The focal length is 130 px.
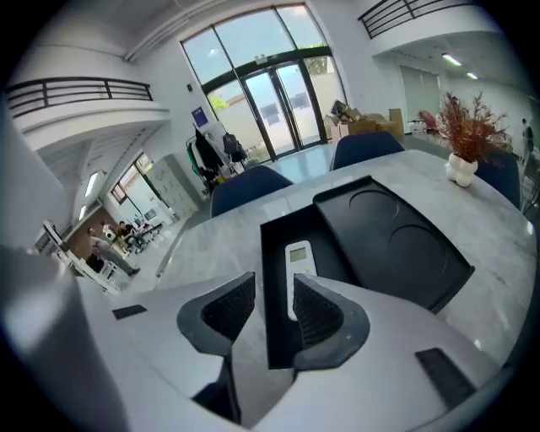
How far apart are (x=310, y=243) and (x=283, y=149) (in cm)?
364.8

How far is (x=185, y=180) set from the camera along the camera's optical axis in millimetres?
3381

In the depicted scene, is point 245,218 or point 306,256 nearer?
point 306,256

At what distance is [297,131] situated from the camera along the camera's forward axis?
2.985 meters

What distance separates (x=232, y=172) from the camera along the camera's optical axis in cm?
306.1

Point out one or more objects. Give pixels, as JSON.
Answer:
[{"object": "glass doors", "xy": [278, 92]}]

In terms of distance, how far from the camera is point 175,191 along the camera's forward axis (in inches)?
130.11

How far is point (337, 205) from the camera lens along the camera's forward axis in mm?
200

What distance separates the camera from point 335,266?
7.34 inches

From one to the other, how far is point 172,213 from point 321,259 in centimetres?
500.5

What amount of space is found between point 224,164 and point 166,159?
1.870m

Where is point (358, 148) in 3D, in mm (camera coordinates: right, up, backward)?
(372, 289, -444)

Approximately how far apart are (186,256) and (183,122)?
12.819ft

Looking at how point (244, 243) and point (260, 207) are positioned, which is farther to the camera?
point (260, 207)

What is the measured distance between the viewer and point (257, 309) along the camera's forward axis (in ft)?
0.606

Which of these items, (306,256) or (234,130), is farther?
(234,130)

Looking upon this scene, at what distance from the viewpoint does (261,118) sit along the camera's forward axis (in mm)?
2800

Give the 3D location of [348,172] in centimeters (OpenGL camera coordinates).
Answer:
(26.7, 15.3, -39.0)
